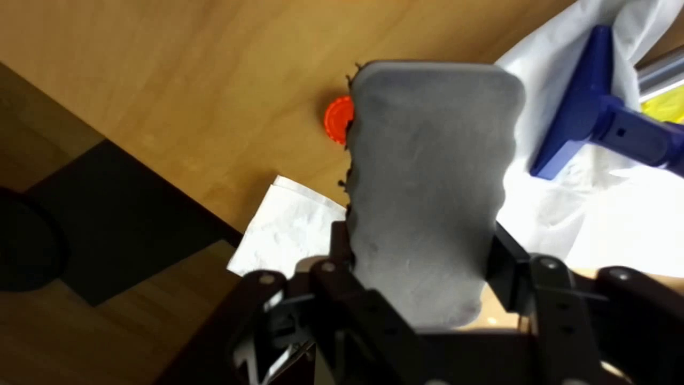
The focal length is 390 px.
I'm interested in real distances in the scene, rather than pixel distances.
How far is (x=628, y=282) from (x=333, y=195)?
0.196 m

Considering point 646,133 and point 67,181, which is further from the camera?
point 67,181

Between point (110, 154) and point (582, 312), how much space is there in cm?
116.5

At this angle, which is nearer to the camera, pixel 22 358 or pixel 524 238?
pixel 524 238

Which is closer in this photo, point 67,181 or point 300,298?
point 300,298

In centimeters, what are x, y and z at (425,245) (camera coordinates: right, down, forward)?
(3.0, 1.9, 14.5)

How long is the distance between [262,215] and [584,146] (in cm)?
23.0

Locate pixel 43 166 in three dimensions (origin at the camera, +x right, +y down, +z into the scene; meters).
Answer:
(-0.811, -0.075, 1.055)

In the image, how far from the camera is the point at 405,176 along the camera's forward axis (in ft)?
0.437

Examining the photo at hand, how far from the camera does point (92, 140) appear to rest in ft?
3.355

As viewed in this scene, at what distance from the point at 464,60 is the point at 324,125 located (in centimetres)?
9.7

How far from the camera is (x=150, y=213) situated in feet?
3.646

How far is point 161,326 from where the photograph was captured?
1.324 metres

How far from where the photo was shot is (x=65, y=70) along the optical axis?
240 mm

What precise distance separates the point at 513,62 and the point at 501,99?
0.119 metres

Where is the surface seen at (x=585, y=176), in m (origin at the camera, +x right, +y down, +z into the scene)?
(0.171, -0.013, 0.279)

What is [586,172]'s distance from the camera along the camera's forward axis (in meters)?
0.278

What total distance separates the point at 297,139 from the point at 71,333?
1474 millimetres

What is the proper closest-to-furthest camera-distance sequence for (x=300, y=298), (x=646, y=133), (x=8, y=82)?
(x=300, y=298) < (x=646, y=133) < (x=8, y=82)

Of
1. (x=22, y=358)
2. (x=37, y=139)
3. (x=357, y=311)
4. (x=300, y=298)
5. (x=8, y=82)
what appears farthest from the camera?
(x=22, y=358)

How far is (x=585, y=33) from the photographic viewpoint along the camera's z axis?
9.27 inches

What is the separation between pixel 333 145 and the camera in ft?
0.878

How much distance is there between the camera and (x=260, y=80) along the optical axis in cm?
24.6
